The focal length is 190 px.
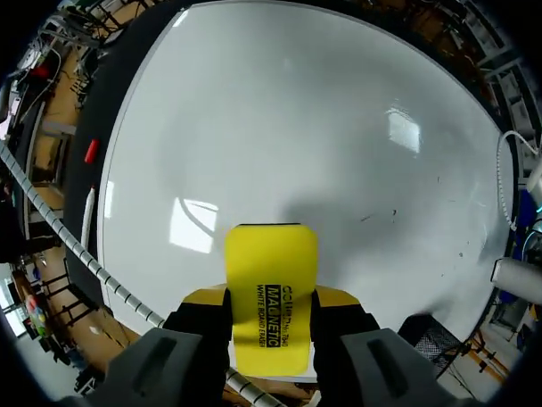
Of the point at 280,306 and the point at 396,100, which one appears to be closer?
the point at 280,306

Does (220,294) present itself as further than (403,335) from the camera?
No

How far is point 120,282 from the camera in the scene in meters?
0.19

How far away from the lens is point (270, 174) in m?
0.18

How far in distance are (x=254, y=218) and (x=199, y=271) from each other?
0.286ft

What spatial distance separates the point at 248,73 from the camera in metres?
0.18

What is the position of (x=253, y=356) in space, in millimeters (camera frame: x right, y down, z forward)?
(-11, 92, 86)

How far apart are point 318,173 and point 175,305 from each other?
231mm

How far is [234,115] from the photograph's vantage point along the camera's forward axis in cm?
17.9

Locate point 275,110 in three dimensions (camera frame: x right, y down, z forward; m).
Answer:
(0.005, -0.096, 0.177)

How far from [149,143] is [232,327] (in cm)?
21.1

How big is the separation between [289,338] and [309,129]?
0.586 feet

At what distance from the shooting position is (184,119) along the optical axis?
18.0 cm

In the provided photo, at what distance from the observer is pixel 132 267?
0.19 m

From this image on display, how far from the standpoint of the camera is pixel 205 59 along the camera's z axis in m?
0.18

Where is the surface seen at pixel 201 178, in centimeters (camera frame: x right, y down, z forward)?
(-7.1, -2.6, 18.2)

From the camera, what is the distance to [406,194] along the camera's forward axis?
0.578 feet

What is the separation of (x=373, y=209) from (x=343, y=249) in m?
0.05

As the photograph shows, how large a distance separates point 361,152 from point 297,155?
0.07m

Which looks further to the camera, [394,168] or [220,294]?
[394,168]

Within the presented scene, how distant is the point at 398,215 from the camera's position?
0.18m
